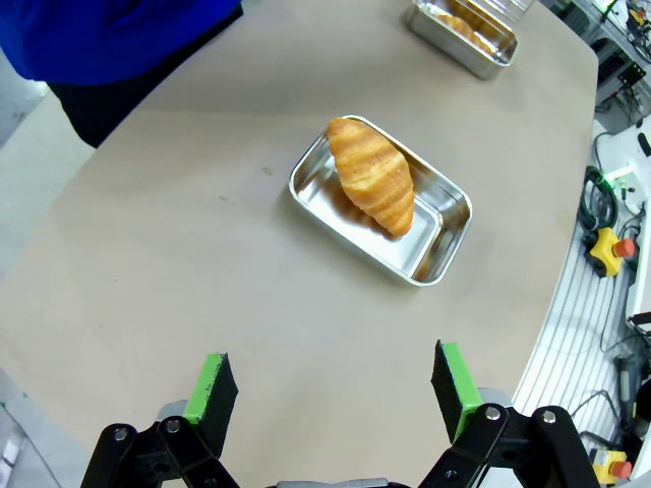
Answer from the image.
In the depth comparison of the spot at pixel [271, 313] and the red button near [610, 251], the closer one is the spot at pixel [271, 313].
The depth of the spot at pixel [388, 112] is 464 millimeters.
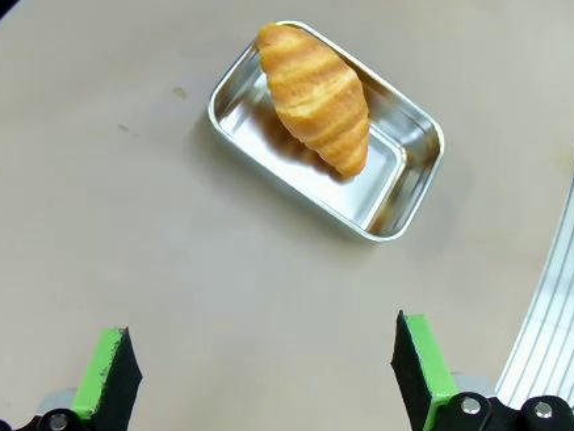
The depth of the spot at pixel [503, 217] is 468 millimeters.
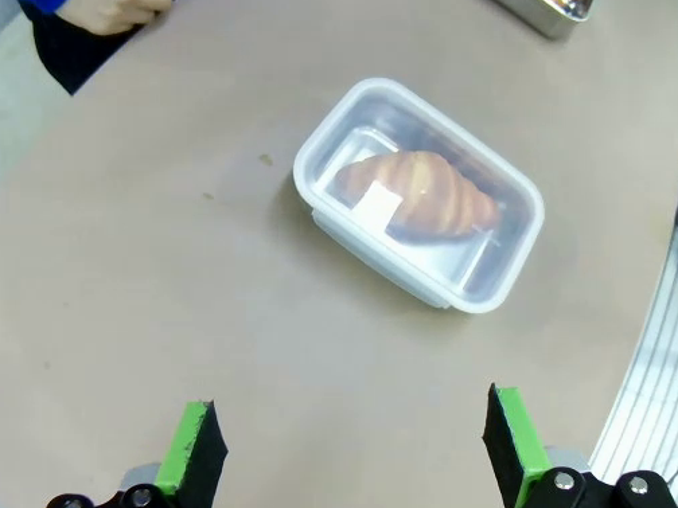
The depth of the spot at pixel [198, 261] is 379 millimeters.
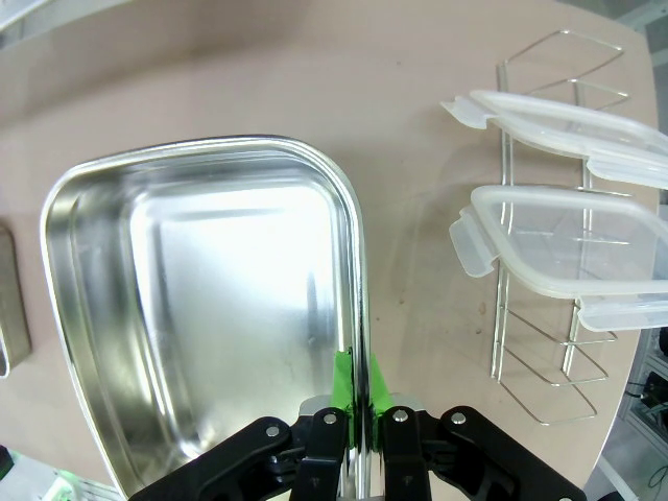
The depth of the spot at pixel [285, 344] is 307 millimeters.
